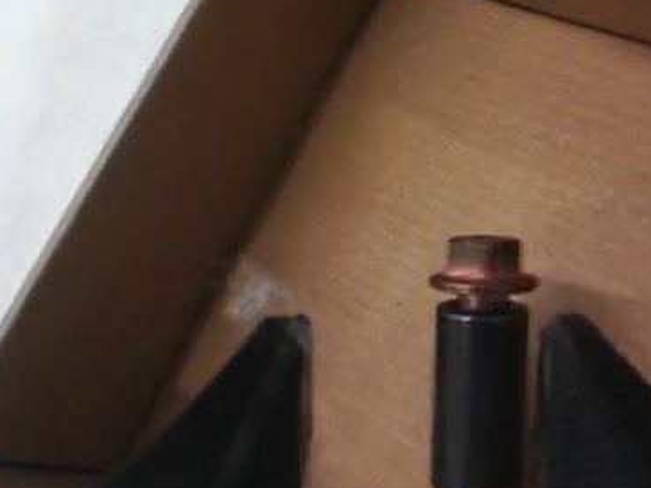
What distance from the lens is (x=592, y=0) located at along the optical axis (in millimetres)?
186

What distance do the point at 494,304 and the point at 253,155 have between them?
83 mm

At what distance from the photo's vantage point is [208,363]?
0.23 m

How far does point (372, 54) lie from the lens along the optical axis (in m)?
0.24

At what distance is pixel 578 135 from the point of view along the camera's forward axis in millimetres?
200

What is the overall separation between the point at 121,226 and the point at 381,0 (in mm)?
91

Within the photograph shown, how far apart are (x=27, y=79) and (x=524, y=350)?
208mm

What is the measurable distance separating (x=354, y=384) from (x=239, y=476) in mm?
127

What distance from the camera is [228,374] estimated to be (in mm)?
101

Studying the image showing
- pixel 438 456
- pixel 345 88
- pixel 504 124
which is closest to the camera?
pixel 438 456

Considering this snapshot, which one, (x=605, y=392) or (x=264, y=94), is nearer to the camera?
(x=605, y=392)

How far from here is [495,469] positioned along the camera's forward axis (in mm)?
171

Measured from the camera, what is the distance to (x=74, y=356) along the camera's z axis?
0.701 ft

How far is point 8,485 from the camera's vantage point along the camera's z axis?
0.676ft

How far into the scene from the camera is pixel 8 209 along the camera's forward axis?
292 mm

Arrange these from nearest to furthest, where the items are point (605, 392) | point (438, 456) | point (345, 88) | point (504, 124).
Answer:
point (605, 392), point (438, 456), point (504, 124), point (345, 88)

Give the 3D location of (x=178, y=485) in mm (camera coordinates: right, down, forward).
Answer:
(-12, 21, 81)

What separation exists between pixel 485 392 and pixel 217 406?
0.291ft

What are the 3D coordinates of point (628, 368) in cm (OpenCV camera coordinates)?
(3.4, 1.4, 9.9)

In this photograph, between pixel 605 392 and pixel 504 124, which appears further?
pixel 504 124

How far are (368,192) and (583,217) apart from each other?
0.06 m

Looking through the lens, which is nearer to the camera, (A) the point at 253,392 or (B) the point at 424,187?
(A) the point at 253,392

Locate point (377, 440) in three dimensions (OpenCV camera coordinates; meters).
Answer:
(0.012, 0.044, 0.205)
